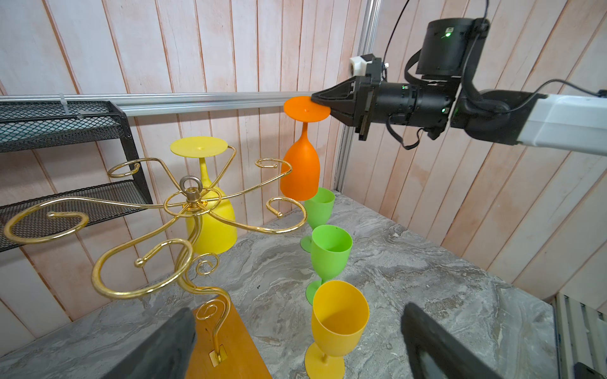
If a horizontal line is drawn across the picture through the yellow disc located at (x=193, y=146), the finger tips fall below it.
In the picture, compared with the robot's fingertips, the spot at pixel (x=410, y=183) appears higher.
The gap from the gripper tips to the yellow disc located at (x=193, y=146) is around 0.254 m.
